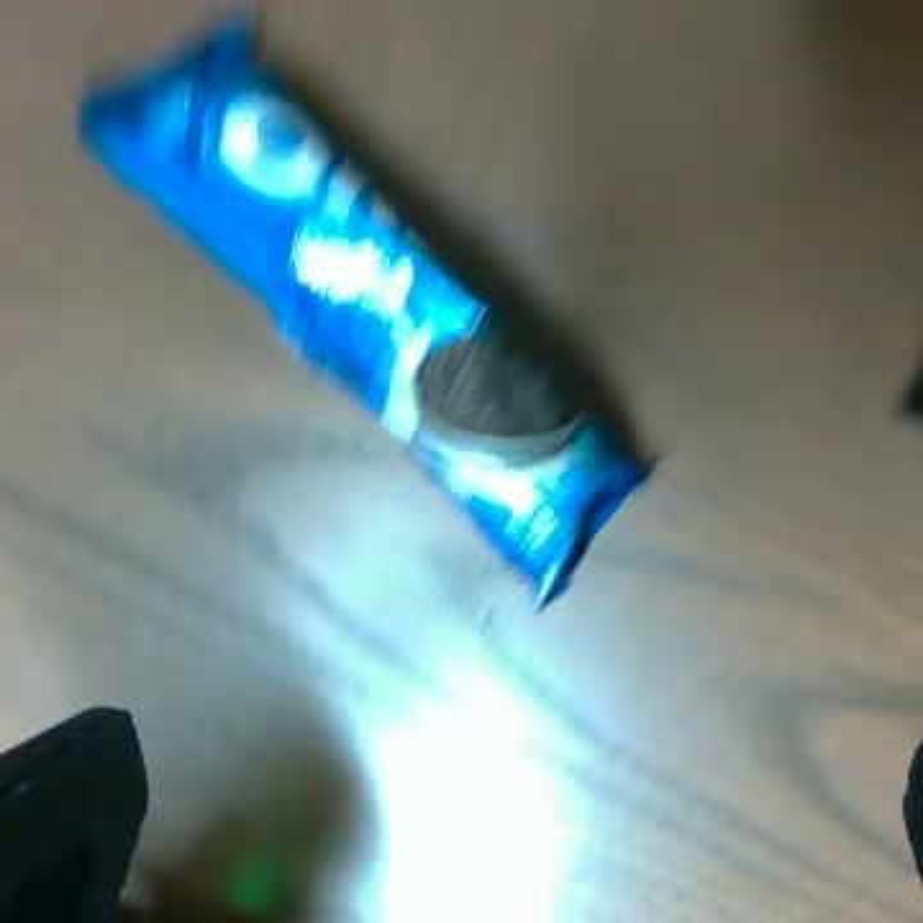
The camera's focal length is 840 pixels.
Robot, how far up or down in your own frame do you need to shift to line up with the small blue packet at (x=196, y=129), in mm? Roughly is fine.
55 millimeters up relative to the gripper axis.

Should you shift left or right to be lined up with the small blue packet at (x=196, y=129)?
Left, that's it.

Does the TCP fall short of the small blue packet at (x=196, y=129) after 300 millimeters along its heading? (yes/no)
no

